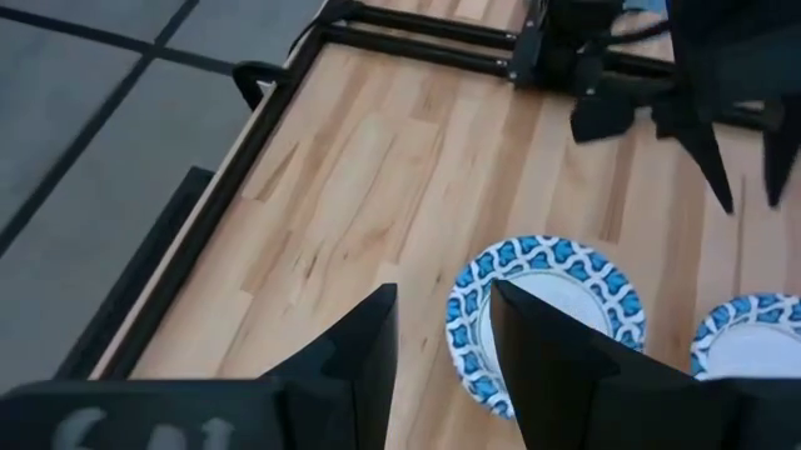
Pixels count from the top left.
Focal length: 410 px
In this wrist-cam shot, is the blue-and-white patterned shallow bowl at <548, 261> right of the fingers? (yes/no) yes
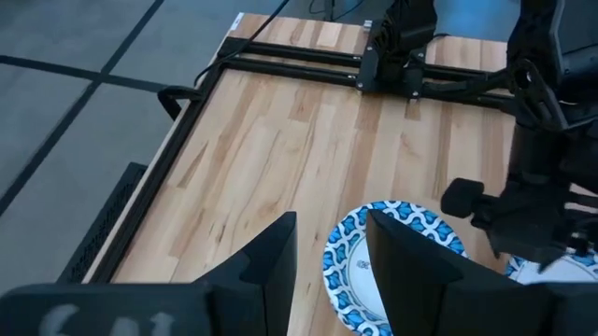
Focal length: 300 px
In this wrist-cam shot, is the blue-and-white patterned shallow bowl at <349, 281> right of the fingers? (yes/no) yes
